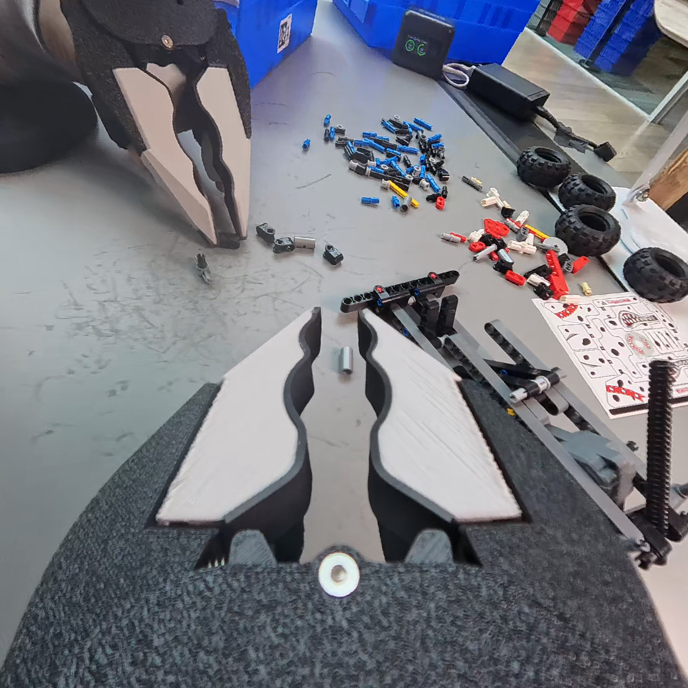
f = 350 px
farthest of the surface at column 350, row 329 and the surface at column 614, row 268 = surface at column 614, row 268
the surface at column 47, row 526 camera range (inches) = 5.7
estimated depth of the surface at column 228, row 384 (inches) = 3.7
